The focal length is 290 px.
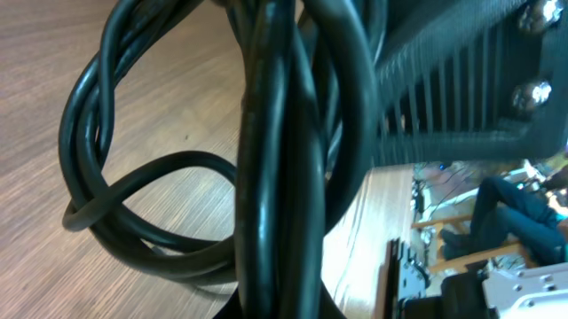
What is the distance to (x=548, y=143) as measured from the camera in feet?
0.28

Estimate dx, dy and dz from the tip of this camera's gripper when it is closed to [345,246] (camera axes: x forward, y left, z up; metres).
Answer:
(0.387, -0.103, -0.112)

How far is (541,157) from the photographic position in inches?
3.43

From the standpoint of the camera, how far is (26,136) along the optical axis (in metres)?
0.28

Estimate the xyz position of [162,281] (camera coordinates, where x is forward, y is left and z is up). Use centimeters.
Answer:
(29.8, 12.7, -12.6)

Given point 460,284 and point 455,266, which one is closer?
point 460,284

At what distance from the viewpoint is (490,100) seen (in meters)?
0.08

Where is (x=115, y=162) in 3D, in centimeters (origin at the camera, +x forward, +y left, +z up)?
(32.5, 19.2, -0.3)

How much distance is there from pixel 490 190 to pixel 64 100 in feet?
6.01

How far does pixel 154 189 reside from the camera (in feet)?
1.11

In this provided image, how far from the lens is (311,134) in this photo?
0.06 meters

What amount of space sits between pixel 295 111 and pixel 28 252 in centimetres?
30.4

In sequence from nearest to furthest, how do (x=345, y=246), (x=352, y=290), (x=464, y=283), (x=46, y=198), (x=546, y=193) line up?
(x=46, y=198) < (x=464, y=283) < (x=352, y=290) < (x=345, y=246) < (x=546, y=193)

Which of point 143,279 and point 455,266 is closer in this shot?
point 143,279

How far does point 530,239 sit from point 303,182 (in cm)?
172.6

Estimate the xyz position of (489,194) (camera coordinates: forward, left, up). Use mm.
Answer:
(1535, -1104, -185)

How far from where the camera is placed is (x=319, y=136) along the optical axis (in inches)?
2.52

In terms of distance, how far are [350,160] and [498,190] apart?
1.82 m

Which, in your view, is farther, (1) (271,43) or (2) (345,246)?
(2) (345,246)

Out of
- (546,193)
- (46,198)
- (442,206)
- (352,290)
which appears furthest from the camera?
(442,206)

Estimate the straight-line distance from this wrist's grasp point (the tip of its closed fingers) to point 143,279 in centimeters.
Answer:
25.4

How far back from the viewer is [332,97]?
67 mm

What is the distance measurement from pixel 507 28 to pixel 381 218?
54.8 cm

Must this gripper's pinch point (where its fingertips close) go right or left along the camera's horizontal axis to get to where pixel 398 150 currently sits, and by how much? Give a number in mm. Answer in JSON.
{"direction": "right", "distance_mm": 34}

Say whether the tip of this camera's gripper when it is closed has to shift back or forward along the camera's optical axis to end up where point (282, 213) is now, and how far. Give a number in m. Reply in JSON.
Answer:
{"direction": "back", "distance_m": 0.032}

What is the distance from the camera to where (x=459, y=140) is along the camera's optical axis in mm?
84

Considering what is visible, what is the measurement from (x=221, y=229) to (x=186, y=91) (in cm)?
21.6
